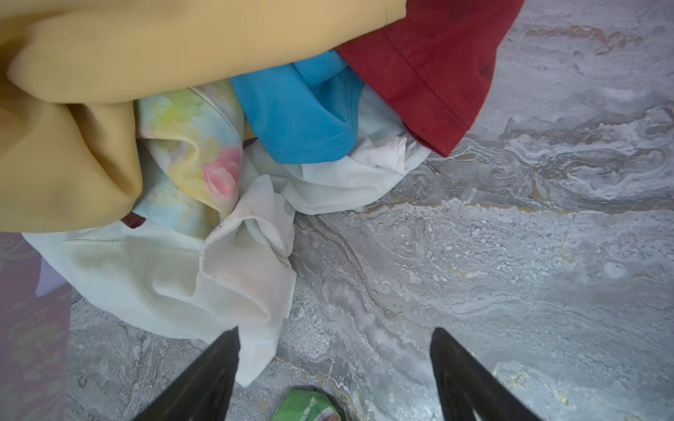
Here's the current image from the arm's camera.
Q1. Can you see the cloth?
A1. Yes.

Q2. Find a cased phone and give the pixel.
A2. No cased phone in this image.

